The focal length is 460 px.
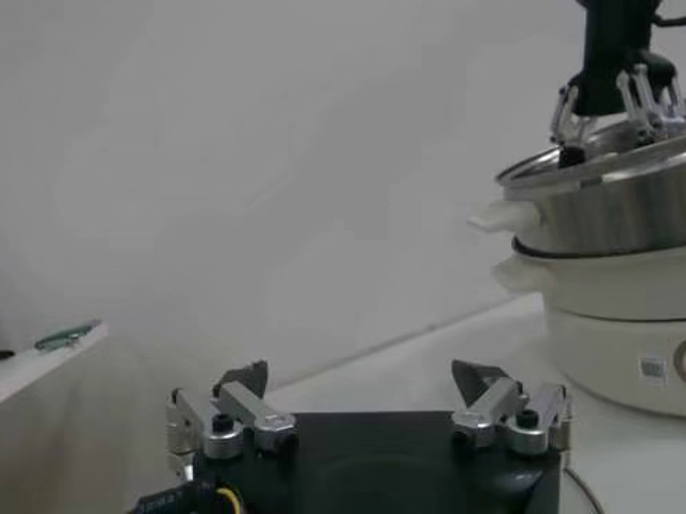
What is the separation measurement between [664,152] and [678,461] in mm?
218

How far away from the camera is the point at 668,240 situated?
12.55 inches

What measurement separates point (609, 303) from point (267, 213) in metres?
0.488

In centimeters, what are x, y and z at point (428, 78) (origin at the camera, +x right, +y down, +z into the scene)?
(12.7, -26.6, 69.0)

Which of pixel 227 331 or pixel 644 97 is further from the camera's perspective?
pixel 227 331

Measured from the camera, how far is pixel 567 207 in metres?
0.366

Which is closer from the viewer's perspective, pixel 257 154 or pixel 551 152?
pixel 551 152

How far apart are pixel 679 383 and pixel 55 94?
82.8 cm

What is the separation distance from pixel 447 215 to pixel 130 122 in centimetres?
50.3

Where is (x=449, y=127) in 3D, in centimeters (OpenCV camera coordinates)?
(16.1, -19.6, 70.2)

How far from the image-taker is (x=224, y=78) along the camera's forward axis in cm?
67.8

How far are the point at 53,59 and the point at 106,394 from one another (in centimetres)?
52.6

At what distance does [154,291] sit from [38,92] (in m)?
0.339

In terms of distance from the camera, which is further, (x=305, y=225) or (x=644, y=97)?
(x=305, y=225)

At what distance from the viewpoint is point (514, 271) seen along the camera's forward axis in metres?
0.441

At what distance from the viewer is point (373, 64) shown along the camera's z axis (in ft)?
2.242

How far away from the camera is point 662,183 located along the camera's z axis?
31.1cm

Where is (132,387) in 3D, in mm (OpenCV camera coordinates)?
(-349, 216, 747)

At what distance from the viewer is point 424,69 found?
27.06 inches

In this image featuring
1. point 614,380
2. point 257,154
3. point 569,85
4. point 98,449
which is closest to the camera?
point 614,380

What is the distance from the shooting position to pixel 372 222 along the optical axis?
2.357 ft

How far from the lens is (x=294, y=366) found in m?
0.748

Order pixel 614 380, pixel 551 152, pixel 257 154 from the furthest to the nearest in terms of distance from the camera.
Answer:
1. pixel 257 154
2. pixel 551 152
3. pixel 614 380
